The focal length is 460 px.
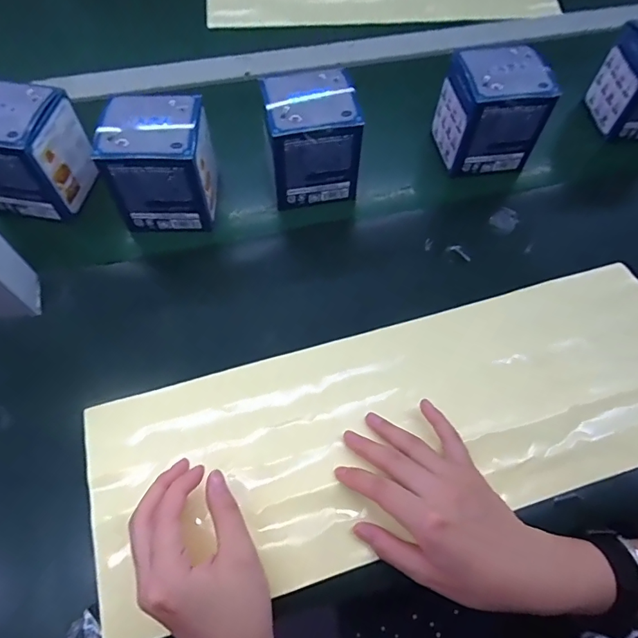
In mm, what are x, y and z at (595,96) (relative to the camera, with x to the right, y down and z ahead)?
(325, -262, 544)

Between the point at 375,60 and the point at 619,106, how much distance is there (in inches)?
11.89

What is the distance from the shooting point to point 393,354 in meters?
0.399

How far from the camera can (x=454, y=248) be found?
1.460ft

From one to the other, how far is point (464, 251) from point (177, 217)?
0.899ft

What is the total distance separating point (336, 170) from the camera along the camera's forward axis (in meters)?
0.438

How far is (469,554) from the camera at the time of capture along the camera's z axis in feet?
0.922

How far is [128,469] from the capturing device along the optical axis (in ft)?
1.111

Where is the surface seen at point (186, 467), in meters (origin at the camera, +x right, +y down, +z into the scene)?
(-0.087, 0.097, 0.302)

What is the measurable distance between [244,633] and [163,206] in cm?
34.0

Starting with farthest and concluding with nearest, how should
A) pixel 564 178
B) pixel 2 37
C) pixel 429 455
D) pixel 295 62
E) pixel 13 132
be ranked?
pixel 2 37 > pixel 295 62 > pixel 564 178 > pixel 13 132 > pixel 429 455

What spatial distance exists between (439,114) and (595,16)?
364mm

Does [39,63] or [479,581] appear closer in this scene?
[479,581]

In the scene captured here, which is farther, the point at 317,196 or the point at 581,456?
the point at 317,196

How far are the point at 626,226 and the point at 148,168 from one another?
52.1cm

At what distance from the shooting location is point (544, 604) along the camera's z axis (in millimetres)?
282

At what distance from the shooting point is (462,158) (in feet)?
1.572

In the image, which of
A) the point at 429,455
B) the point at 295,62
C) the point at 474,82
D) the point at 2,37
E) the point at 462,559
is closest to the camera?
the point at 462,559

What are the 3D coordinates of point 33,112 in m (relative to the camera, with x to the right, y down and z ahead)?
(-0.241, -0.175, 0.391)

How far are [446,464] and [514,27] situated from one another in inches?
24.13

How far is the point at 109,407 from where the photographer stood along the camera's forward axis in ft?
1.187

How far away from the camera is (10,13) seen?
2.338 feet

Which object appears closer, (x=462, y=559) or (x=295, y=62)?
(x=462, y=559)
